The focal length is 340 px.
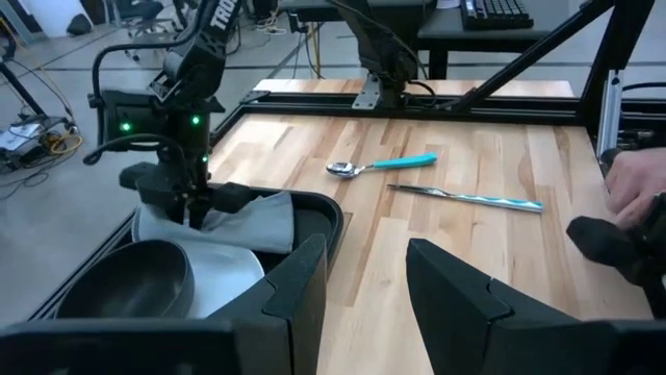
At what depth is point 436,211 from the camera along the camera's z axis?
51.2 centimetres

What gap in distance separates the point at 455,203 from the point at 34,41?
6679 millimetres

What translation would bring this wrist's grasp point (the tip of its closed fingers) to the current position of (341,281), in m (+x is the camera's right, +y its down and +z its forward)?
(-0.002, 0.102, 0.337)

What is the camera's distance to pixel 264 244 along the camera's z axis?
1.588 ft

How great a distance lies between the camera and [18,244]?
189.0 cm

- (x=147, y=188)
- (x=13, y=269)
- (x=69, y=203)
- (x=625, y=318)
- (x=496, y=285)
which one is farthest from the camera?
(x=69, y=203)

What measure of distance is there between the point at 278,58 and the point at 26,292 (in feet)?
8.906

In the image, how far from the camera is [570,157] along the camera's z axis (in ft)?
1.828

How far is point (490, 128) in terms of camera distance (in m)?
0.644

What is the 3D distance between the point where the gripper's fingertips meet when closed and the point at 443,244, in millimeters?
387

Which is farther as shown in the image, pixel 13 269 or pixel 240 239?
pixel 13 269

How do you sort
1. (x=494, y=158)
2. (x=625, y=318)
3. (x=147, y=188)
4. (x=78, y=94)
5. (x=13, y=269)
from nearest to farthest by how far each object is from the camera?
(x=625, y=318) < (x=147, y=188) < (x=494, y=158) < (x=13, y=269) < (x=78, y=94)

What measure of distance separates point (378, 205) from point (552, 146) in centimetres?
32.8

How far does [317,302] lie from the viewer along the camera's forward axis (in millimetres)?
88

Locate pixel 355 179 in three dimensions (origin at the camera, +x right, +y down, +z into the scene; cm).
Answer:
(3.4, -1.9, 59.1)

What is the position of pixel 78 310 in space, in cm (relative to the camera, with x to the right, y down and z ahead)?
(-29.9, 14.0, 38.6)

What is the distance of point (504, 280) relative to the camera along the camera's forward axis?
41.5 cm

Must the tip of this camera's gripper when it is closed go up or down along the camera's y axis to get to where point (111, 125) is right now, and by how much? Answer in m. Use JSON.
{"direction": "up", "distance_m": 0.099}

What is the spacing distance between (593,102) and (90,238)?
225.2 cm

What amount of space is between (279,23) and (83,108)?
2.360 meters

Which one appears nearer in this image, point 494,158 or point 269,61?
point 494,158

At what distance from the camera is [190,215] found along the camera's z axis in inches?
19.67

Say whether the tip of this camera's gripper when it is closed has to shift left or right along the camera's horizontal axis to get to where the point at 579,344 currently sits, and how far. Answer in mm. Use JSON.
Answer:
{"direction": "right", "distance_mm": 19}

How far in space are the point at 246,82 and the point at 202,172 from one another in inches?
111.65

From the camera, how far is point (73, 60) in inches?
156.38

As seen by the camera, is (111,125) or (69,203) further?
(69,203)

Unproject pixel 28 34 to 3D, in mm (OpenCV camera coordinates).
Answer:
(-4376, -2214, 4758)
